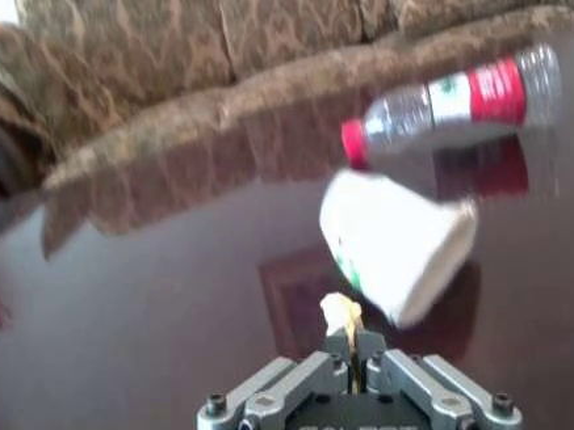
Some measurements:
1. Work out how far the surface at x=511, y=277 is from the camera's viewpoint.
10.3 in.
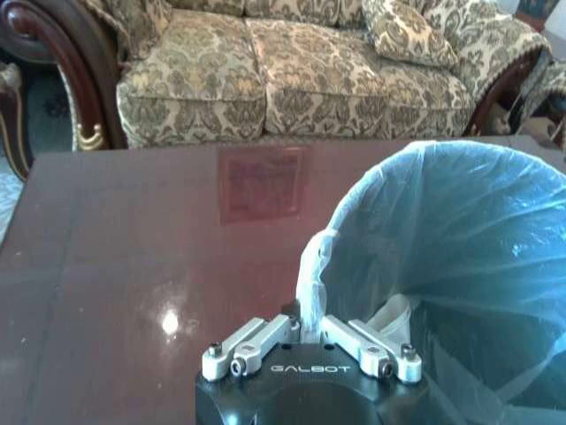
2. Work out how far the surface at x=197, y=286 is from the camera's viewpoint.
20.0 in.
